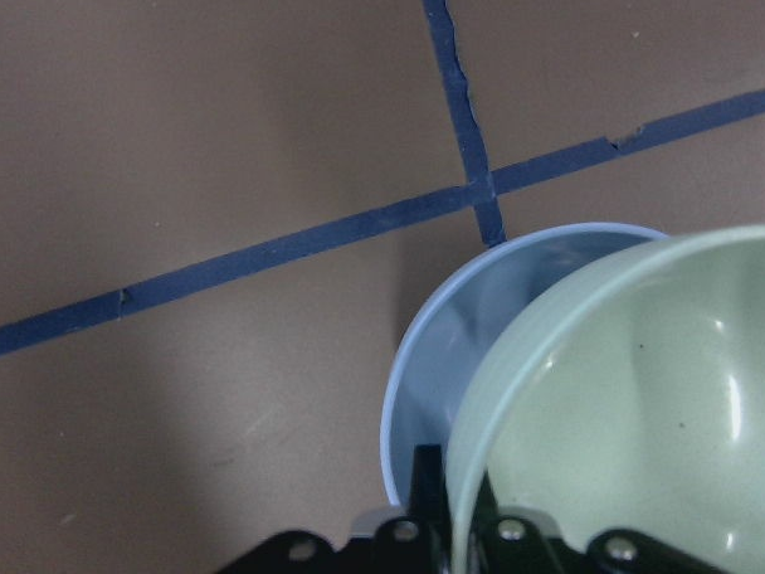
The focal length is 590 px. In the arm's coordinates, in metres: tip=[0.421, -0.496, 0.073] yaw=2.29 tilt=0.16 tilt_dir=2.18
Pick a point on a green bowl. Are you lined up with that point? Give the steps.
Green bowl: pixel (634, 403)
Where the gripper would land: (416, 425)
Offset right in the picture ~ 0.067 m
Offset up in the picture ~ 0.010 m
Picture right, in the arm's axes = (cos(yaw), sin(yaw)) = (cos(2.29), sin(2.29)) = (-0.659, 0.752)
Picture up, in the arm's axes = (-sin(yaw), cos(yaw)) = (-0.752, -0.659)
Move = offset right * picture right + offset up * picture up = 0.067 * (-0.659, 0.752) + 0.010 * (-0.752, -0.659) = (-0.052, 0.044) m
New position = tip + move = (0.421, -0.496) + (-0.052, 0.044) = (0.369, -0.452) m
Distance to move = sqrt((-0.052)**2 + 0.044**2) = 0.068 m
Lined up (within 0.02 m)? 0.068 >= 0.02, so no
